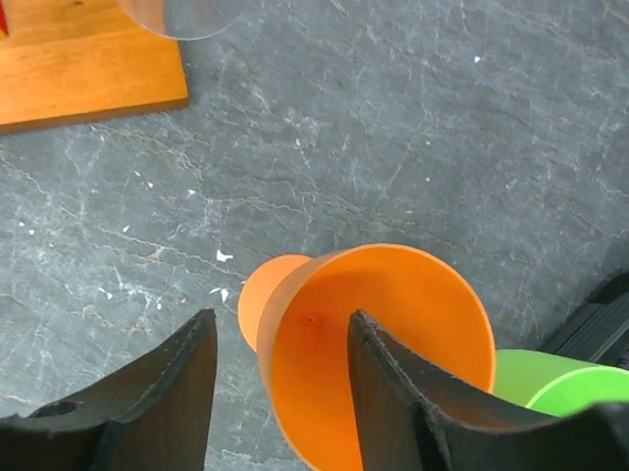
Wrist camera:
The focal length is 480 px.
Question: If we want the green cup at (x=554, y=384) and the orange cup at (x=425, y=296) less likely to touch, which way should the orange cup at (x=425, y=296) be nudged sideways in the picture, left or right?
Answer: left

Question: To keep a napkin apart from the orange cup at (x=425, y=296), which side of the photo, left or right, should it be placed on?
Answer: left

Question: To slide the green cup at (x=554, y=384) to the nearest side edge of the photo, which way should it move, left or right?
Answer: right

